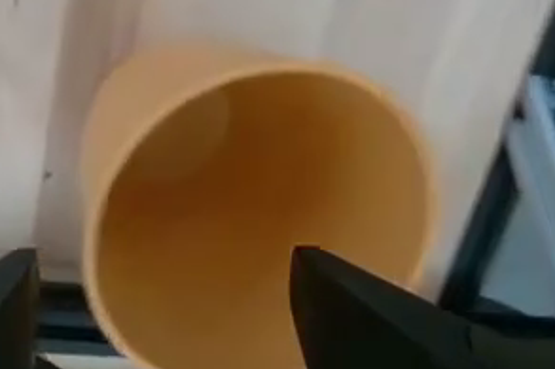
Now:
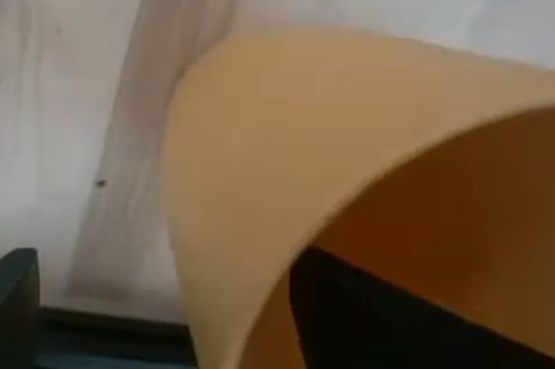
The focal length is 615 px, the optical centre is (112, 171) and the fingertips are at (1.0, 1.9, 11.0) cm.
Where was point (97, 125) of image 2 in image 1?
[39, 129]
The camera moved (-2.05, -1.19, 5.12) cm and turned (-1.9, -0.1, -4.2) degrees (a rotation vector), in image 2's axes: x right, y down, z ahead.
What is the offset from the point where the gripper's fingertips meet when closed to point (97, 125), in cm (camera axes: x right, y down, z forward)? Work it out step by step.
In image 1: (39, 129)
Lens distortion: small
With the camera's turn undone = (39, 129) rotated by (1.9, 0.1, 4.2) degrees = (44, 103)
Disparity in x = 44 - 97 = -53 px
Pixels from centre = 44 - 112 = -68 px
Depth = (focal length * move right - pixels from centre * move ahead) / disparity = (615 * (-2.05) - (-68) * 5.12) / (-53) = (-1260.75 - (-348.16)) / (-53) = -912.59 / (-53) = 17.2 cm
Right of the camera = (x - centre x) * depth / focal length = (97 - 112) * 17.2 / 615 = -0.4 cm
Down from the camera = (y - centre y) * depth / focal length = (125 - 171) * 17.2 / 615 = -1.3 cm
From the fingertips = (right, down, depth) - fingertips = (-0.4, -1.3, 17.2) - (1.0, 1.9, 11.0) = (-1.4, -3.2, 6.2) cm
Between the fingers? no
